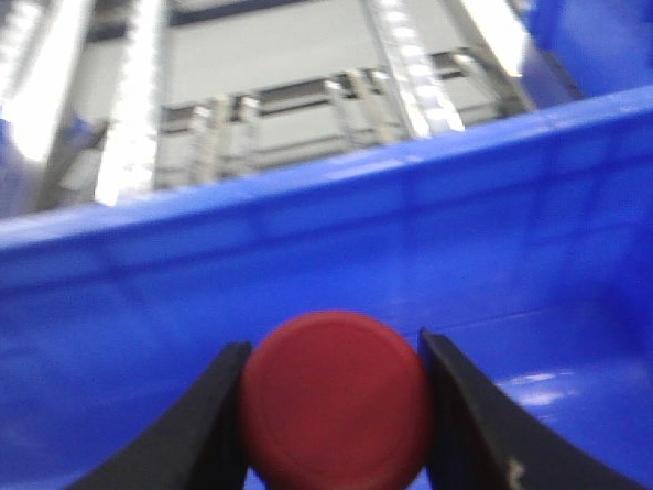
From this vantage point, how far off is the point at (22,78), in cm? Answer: The point at (22,78) sits about 67.0 centimetres away.
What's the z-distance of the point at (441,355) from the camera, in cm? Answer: 10.2 centimetres or so.
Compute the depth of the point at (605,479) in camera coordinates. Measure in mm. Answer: Its depth is about 66 millimetres.
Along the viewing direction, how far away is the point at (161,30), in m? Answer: Depth: 0.718 metres.
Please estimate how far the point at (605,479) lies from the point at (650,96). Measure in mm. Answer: Best guess: 228 millimetres.
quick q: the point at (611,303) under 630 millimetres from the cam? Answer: yes
